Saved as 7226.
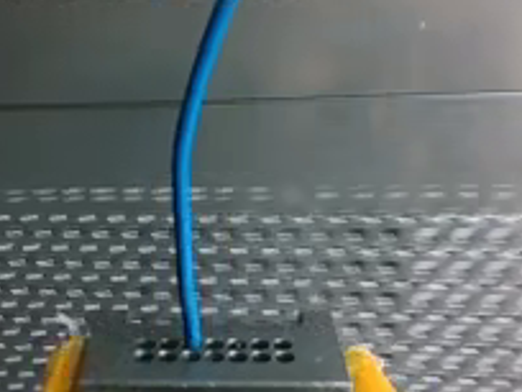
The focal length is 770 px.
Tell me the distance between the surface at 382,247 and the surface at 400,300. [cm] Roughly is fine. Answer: About 3 centimeters
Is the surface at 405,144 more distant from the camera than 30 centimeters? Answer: Yes
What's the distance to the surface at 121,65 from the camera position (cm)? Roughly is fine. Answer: About 47 centimeters
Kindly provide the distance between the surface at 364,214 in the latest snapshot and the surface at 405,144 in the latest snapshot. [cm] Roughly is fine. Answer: About 5 centimeters
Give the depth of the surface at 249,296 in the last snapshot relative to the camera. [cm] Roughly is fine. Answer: About 48 centimeters
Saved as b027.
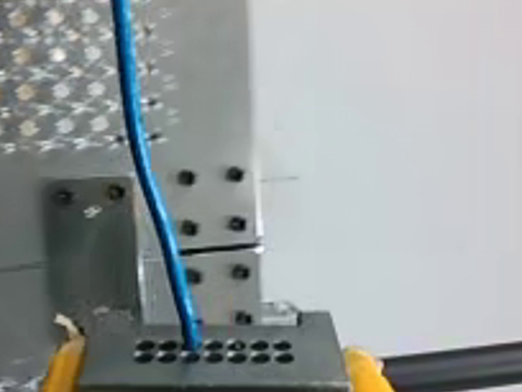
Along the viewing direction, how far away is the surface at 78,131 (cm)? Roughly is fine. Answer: About 44 centimeters
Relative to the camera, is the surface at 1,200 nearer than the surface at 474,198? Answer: Yes
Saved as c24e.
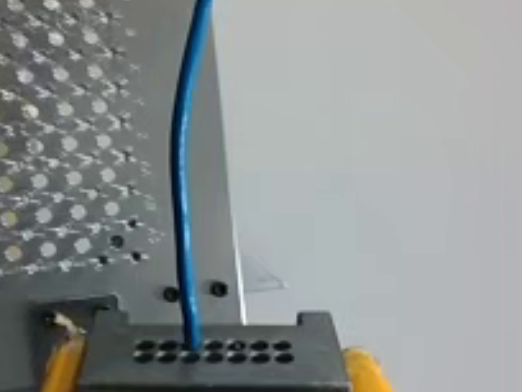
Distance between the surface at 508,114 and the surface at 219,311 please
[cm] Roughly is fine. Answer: About 75 centimeters
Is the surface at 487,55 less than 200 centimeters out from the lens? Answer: Yes
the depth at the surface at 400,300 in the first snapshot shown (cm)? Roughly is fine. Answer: About 47 centimeters
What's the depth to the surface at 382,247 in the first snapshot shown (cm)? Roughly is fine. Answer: About 47 centimeters
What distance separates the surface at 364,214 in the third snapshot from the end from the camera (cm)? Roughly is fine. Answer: About 46 centimeters
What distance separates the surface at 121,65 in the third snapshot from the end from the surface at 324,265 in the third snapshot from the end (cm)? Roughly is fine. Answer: About 17 centimeters
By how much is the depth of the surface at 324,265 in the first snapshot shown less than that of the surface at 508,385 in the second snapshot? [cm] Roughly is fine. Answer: 7 centimeters
